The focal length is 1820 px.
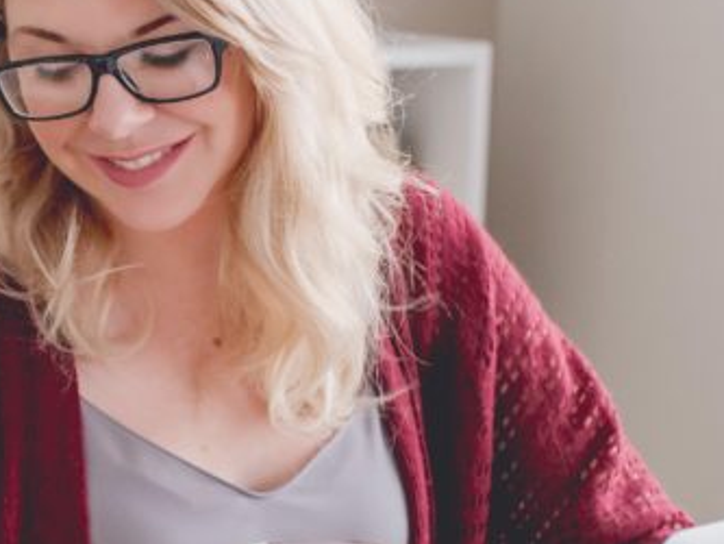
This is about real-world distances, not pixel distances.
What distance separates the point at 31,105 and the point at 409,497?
1.56 ft

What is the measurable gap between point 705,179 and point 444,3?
2.21ft

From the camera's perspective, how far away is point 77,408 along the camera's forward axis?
148cm

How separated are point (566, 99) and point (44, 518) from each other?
1711 millimetres

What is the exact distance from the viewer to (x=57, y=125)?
1.41 m

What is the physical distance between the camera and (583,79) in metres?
2.97

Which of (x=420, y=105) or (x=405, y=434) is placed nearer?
(x=405, y=434)

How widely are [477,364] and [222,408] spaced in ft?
0.75

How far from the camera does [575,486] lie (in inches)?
63.4

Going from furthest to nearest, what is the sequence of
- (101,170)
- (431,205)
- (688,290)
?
(688,290)
(431,205)
(101,170)

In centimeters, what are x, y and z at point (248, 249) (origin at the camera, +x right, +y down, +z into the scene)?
(-9, -2, 152)

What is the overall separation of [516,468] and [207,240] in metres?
0.34

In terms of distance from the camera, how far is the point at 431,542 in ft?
5.35

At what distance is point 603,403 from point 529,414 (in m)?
0.07

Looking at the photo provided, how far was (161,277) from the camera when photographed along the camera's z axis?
1575 millimetres

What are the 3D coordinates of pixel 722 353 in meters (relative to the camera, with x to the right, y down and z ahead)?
(0.51, 0.12, 2.69)

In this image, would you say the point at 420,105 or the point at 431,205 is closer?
the point at 431,205

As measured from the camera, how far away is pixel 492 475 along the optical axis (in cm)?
164

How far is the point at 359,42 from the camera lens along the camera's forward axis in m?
1.57

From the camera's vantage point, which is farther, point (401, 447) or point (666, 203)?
point (666, 203)

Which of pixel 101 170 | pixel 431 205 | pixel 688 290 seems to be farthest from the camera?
pixel 688 290

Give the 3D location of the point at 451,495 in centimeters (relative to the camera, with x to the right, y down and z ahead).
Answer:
(8, 20, 163)

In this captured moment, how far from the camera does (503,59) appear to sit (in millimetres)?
3172
